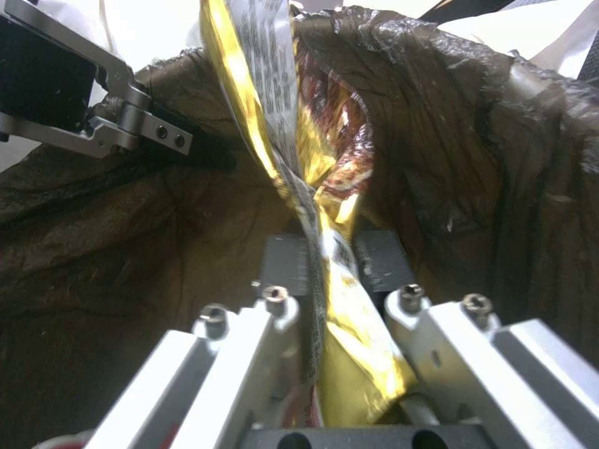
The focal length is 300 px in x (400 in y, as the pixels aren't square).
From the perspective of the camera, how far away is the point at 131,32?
33.5 cm

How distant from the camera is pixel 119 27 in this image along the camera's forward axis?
0.33 meters

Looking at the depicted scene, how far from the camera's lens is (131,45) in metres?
0.33

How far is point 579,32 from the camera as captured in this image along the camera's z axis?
12.27 inches

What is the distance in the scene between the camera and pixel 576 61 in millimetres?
310

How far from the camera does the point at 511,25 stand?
33.6 centimetres

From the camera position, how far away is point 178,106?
0.18 m

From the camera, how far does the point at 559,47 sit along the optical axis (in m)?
0.31

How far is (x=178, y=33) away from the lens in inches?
13.73
